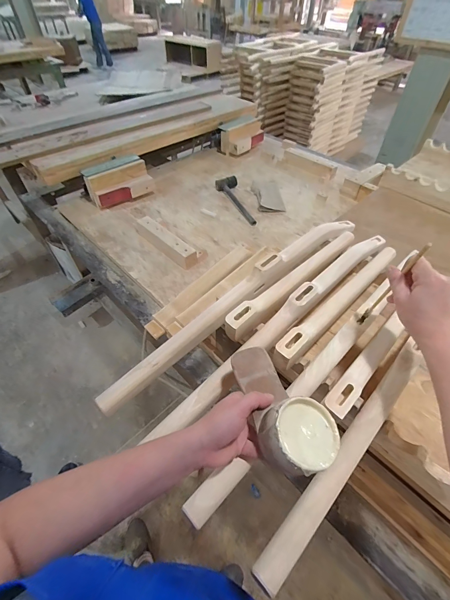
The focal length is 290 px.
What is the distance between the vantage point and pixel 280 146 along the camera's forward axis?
158.5cm

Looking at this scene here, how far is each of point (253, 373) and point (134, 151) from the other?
1.229m

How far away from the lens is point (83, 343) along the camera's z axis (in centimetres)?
164.2

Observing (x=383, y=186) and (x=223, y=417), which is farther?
(x=383, y=186)

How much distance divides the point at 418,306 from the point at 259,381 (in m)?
0.224

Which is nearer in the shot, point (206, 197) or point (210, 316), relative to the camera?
point (210, 316)

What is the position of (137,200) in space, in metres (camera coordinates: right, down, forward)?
(-0.374, -0.425, 1.212)

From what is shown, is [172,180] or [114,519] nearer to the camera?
[114,519]

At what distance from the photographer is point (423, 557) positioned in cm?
50.1

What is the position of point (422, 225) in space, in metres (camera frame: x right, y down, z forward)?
(0.607, -0.228, 0.875)

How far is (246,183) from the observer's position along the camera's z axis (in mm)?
1317

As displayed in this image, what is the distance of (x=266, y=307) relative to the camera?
52.4 centimetres

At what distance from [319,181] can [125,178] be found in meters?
0.882

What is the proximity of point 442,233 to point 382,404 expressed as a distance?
2.262ft

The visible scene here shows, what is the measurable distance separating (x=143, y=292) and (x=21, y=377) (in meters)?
1.054

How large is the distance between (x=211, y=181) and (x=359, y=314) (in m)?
1.058

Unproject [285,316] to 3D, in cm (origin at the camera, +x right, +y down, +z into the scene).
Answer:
(10.9, 2.9, 51.5)

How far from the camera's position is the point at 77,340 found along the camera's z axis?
1653 mm

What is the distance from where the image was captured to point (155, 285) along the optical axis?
35.53 inches

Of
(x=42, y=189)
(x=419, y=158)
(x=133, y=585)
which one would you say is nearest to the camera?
(x=133, y=585)

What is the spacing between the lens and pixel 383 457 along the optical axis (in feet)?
1.457

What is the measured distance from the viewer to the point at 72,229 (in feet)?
3.599

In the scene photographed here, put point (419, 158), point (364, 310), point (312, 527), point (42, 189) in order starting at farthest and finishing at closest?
point (42, 189) → point (419, 158) → point (364, 310) → point (312, 527)
